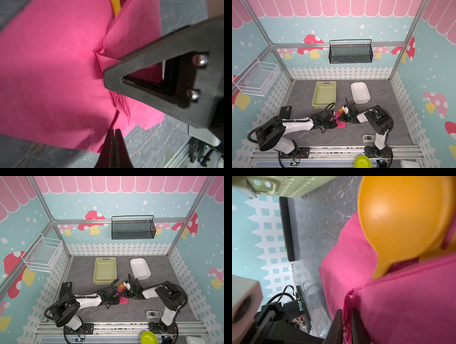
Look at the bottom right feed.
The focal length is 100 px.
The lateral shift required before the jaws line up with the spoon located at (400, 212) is 24 millimetres right.
